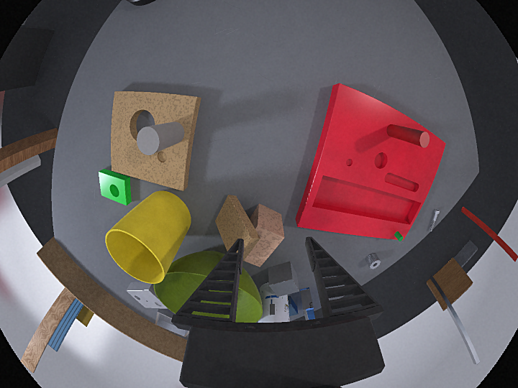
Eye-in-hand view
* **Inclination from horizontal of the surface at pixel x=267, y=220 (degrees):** 90
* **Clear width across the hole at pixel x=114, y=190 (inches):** 0.9
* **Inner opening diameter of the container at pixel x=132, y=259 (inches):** 3.2
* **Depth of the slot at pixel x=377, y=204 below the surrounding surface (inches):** 0.6
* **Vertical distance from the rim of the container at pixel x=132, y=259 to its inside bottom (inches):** 3.9
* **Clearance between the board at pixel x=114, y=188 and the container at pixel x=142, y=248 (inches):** 1.2
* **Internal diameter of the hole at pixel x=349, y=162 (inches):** 0.4
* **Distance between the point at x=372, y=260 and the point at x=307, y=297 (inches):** 5.5
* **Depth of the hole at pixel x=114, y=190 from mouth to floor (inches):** 0.4
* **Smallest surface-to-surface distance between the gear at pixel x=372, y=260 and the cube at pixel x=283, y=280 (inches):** 5.3
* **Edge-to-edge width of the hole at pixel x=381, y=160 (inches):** 0.8
